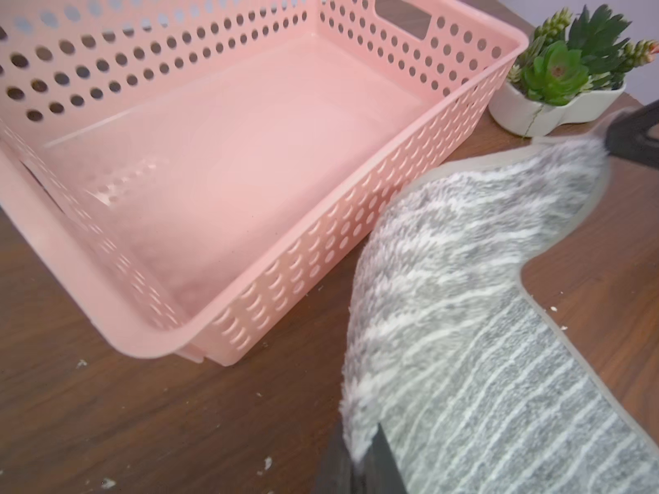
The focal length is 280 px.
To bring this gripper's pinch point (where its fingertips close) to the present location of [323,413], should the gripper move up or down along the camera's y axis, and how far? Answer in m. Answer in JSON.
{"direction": "down", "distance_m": 0.041}

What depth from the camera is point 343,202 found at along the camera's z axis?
0.13 metres

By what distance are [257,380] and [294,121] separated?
8.62 inches

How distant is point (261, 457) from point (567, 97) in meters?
0.36

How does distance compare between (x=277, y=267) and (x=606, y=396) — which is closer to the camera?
(x=277, y=267)

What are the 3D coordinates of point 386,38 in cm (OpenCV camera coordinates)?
(6.2, -20.6, 29.5)

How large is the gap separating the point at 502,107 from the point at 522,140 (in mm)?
40

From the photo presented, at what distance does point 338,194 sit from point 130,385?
0.16 m

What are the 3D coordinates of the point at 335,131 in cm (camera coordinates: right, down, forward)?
(0.7, -10.5, 27.4)

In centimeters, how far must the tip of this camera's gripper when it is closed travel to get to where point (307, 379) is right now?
8.8

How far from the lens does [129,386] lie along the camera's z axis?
0.548ft

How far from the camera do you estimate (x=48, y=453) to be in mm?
153

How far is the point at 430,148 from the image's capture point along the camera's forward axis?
0.20 metres

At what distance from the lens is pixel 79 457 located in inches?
5.99

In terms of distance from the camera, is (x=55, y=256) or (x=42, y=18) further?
(x=42, y=18)

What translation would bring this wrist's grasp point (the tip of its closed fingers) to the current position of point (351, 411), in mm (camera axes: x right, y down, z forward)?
(-2, -9, -16)

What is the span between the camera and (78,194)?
22.6 centimetres

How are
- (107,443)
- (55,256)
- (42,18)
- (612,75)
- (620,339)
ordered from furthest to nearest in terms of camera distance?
(612,75)
(42,18)
(620,339)
(107,443)
(55,256)

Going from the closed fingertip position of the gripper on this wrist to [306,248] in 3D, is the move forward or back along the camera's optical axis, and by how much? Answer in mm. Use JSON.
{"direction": "forward", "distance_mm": 42}

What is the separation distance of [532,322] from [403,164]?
0.14 m

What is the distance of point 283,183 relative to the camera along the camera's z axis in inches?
9.53

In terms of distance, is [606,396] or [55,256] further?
[606,396]

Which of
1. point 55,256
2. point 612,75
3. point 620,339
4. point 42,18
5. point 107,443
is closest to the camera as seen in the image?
point 55,256

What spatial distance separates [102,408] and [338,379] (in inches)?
5.22

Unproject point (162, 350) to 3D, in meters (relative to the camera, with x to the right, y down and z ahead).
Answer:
(-0.055, 0.032, 0.096)

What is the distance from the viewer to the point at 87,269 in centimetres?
10.9

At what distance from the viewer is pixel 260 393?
170 millimetres
